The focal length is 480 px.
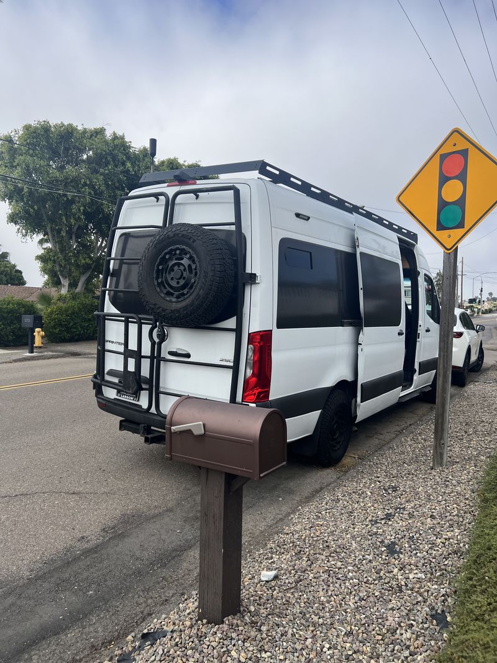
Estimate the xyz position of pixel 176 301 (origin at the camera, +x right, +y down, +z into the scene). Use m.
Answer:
(-0.58, -0.24, 3.84)

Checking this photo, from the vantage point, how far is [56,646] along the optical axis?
2.46 metres

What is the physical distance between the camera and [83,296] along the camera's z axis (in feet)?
63.4

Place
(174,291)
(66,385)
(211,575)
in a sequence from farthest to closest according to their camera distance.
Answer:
(66,385) → (174,291) → (211,575)

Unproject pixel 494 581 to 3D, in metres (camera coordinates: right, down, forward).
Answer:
(1.29, 1.31, 2.50)

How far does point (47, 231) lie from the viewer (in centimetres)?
2100

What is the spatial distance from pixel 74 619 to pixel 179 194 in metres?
3.25

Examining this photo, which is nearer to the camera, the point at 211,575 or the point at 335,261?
the point at 211,575

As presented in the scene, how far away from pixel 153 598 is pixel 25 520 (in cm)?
151

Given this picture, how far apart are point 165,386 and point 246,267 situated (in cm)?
132

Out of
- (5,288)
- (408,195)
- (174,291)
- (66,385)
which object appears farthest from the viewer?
(5,288)

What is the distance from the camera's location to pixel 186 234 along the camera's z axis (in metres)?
3.76

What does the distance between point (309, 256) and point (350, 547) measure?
2.51 m

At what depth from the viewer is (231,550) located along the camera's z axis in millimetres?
2324

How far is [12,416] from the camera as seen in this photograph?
672cm

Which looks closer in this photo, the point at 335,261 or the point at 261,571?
the point at 261,571

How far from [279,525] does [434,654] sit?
1682 millimetres

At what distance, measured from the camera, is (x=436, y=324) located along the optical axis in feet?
25.4

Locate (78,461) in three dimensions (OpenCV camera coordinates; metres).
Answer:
(-1.80, 1.37, 5.04)

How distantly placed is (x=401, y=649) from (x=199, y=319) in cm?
249

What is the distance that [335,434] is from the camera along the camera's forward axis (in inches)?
197

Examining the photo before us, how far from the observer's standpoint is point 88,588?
294 centimetres

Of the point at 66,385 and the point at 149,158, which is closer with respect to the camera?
the point at 66,385
